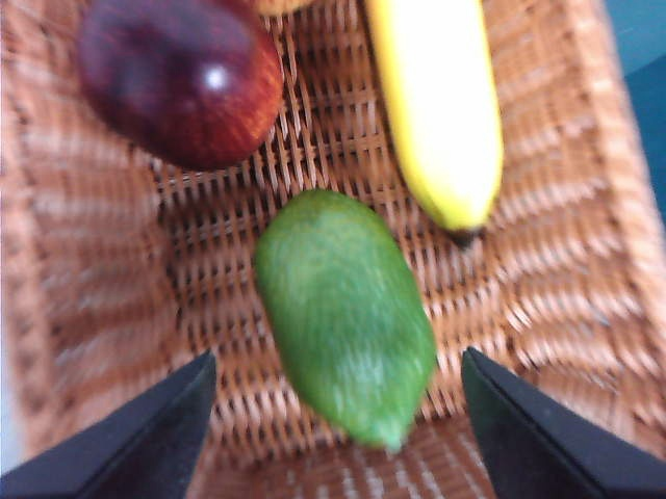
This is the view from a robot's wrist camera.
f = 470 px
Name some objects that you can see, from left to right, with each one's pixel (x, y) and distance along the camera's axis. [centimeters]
- brown wicker basket: [123, 264]; 17.1 cm
- dark red apple: [198, 84]; 14.1 cm
- green avocado: [354, 338]; 13.8 cm
- yellow banana: [433, 57]; 16.7 cm

